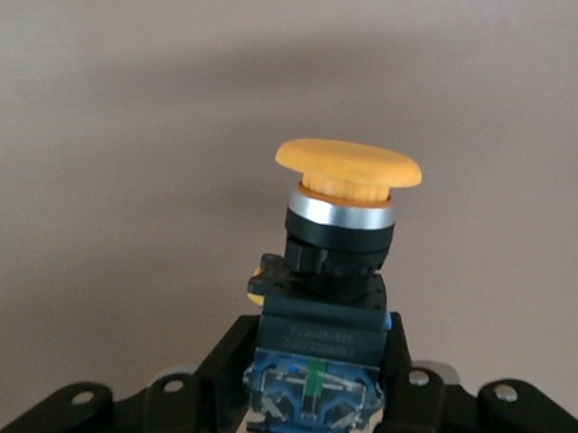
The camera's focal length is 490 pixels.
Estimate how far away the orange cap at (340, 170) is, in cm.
13.7
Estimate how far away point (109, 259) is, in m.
0.373
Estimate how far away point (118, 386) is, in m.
0.406
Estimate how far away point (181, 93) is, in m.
0.335
